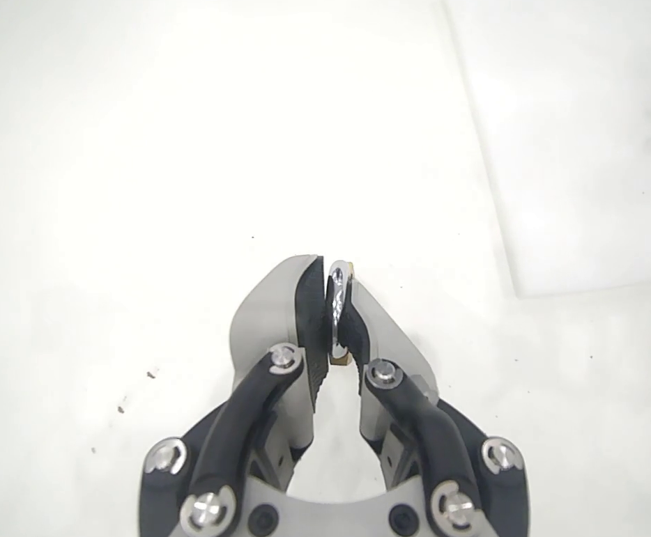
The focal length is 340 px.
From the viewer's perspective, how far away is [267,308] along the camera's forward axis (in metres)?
0.09

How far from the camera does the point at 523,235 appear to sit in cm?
17.1

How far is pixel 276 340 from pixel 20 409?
0.635 feet

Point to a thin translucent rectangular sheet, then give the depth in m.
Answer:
(606,131), 0.178 m

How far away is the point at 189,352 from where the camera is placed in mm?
176

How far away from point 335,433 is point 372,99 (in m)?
0.19

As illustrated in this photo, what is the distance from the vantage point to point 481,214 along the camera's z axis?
0.18 m

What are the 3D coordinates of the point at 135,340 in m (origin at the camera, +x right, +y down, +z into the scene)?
(-0.103, 0.039, 0.180)

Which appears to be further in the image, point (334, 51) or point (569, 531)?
point (334, 51)

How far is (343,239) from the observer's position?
0.593 ft

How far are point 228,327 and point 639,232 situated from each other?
225 millimetres

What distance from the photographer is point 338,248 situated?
18.0 cm

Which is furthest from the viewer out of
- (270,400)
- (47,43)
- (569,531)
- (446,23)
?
(47,43)

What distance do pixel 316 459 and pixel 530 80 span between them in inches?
9.48

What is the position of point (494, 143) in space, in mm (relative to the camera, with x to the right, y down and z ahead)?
(94, -70, 184)

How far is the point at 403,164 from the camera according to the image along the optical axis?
0.19 meters

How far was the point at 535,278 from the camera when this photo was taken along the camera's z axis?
0.543 feet
